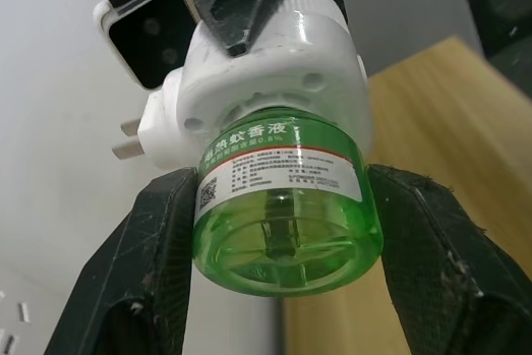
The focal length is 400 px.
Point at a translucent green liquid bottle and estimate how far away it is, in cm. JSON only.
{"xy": [313, 239], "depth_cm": 7.9}
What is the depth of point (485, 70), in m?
0.407
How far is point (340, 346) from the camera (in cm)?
34.1
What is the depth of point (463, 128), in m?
0.382
